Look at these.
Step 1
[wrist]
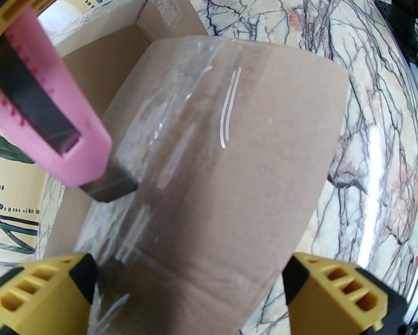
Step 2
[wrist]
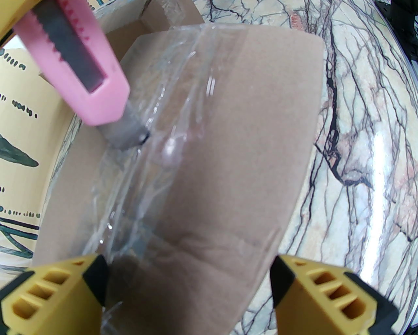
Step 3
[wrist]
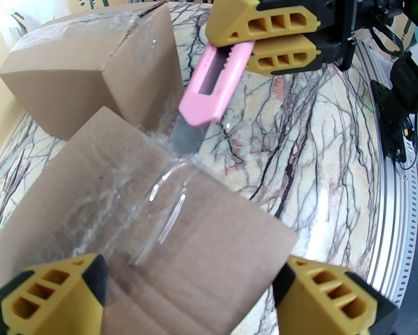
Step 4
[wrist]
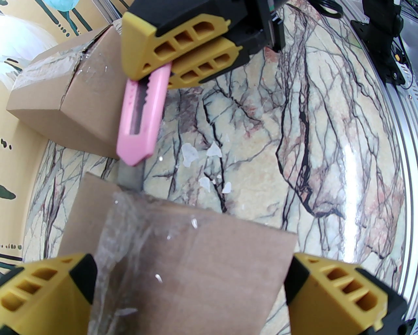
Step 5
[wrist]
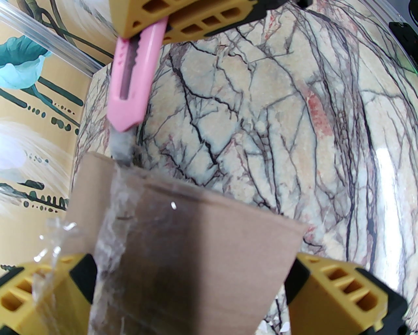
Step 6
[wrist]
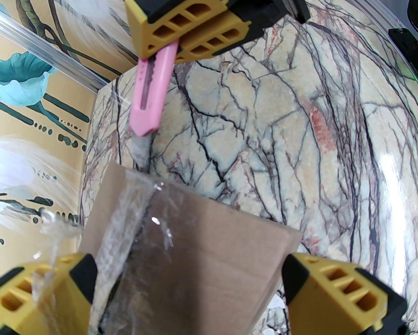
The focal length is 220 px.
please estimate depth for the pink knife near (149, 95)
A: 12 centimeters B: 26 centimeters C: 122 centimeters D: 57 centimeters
A
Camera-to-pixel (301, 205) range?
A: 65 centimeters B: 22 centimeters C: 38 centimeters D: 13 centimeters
B
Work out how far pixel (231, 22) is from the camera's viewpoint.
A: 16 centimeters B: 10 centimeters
B
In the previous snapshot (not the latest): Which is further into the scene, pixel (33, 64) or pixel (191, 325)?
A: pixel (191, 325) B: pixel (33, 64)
B
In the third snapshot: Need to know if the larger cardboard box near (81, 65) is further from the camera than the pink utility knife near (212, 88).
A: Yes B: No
A
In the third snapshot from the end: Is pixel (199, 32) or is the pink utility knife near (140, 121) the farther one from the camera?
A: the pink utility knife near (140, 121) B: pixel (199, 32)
A
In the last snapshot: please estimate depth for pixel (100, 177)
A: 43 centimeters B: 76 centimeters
A
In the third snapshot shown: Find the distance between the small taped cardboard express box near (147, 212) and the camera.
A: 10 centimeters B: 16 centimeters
A
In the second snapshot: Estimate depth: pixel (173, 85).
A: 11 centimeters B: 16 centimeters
A
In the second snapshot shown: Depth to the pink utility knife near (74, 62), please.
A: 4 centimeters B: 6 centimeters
B
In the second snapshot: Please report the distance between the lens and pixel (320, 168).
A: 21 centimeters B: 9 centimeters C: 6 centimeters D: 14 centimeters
A
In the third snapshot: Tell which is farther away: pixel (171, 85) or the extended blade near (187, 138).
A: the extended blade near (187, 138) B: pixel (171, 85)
B
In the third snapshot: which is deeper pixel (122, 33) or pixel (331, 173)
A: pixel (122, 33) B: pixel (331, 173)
B
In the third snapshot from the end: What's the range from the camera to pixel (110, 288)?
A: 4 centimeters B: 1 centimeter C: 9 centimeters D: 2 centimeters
C
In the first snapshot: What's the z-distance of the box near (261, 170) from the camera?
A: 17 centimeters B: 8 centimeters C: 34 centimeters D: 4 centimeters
B
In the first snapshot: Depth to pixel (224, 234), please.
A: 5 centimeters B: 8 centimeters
B
